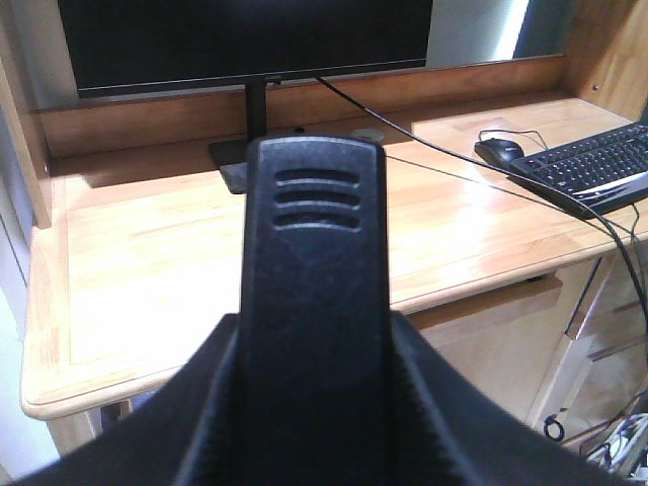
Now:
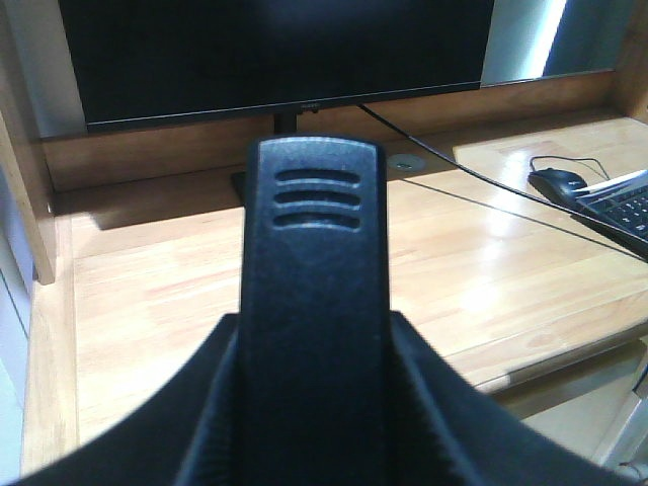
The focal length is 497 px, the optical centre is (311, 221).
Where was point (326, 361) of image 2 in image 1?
on the gripper
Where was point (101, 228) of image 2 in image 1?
[92, 186]
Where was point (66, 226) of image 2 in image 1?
[61, 185]
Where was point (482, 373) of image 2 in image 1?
[408, 292]
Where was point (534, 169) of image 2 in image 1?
[480, 140]
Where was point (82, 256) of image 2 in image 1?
[75, 208]
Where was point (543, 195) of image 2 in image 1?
[484, 160]
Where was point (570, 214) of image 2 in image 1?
[506, 175]
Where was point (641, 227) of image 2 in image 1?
[562, 183]
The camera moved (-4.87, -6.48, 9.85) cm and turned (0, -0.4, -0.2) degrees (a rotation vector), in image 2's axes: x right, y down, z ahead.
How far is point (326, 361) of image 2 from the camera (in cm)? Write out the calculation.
Match in image 1: it moves with the camera, so can't triangulate
Depth by eye ≈ 8.9 cm
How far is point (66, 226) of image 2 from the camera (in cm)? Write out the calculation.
Match in image 1: (61, 185)
Lens distortion: small
Corrected for the turn = (61, 185) rotated by (0, 0.4, 0.2) degrees = (65, 184)
Parallax in y = 184 - 226 = -42 px
Pixels from centre = 184 - 221 = -37 px
Depth = (focal length * move down - pixels from centre * move ahead) / parallax = (497 * (-6.48) - (-37) * 9.85) / (-42) = (-3220.56 - (-364.45)) / (-42) = -2856.11 / (-42) = 68.0 cm
